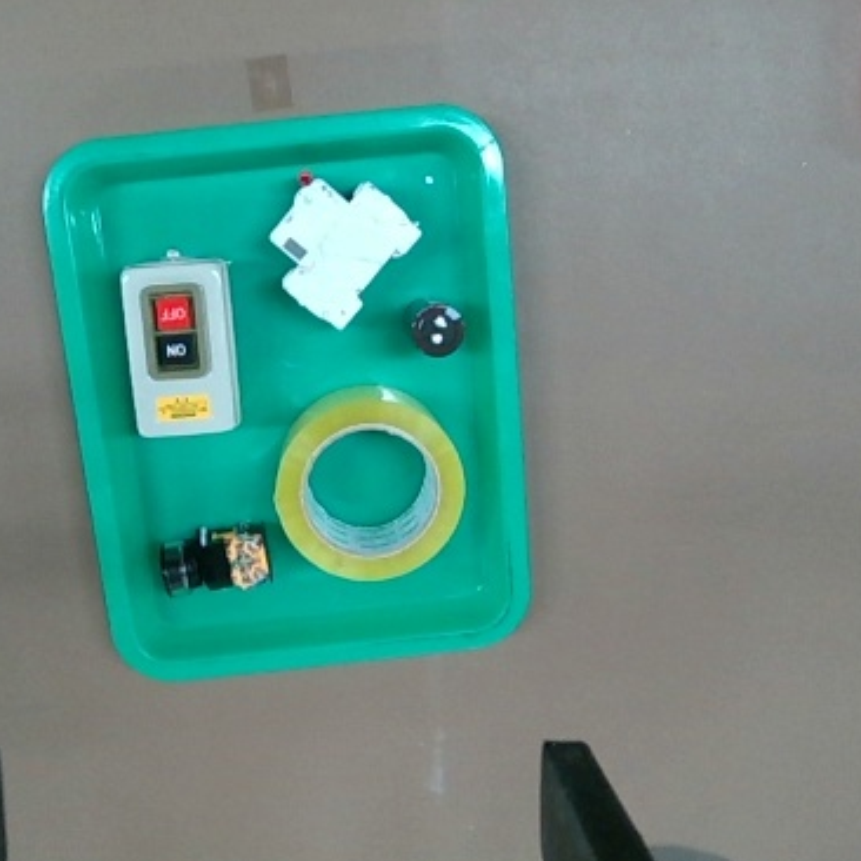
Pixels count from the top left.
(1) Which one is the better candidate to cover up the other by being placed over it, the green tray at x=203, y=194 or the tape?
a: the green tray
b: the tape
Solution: a: the green tray
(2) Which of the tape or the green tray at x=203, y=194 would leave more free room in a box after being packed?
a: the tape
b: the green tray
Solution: a: the tape
